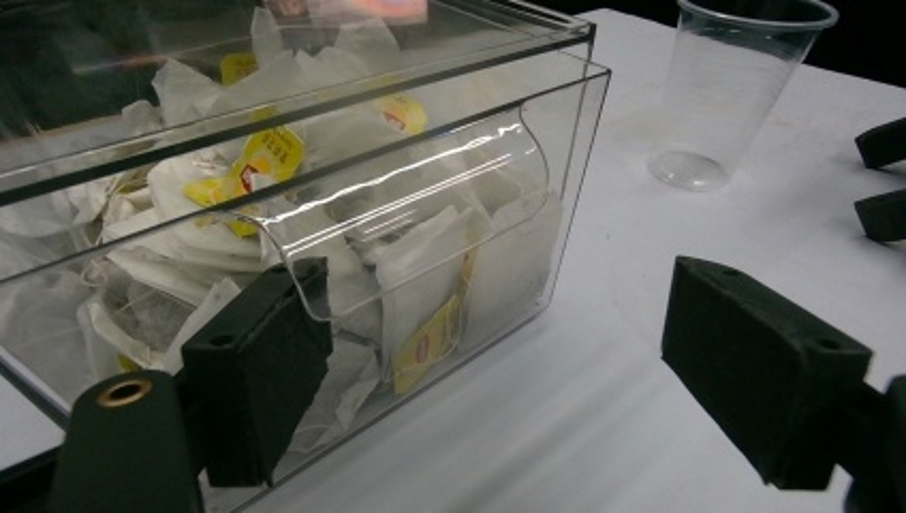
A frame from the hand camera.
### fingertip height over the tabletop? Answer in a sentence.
I'd estimate 7.1 cm.

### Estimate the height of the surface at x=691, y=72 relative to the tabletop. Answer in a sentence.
It's 6.5 cm up.

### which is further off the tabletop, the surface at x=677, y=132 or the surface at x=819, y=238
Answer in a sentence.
The surface at x=677, y=132 is higher.

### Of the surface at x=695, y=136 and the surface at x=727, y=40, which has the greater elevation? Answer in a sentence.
The surface at x=727, y=40 is higher.

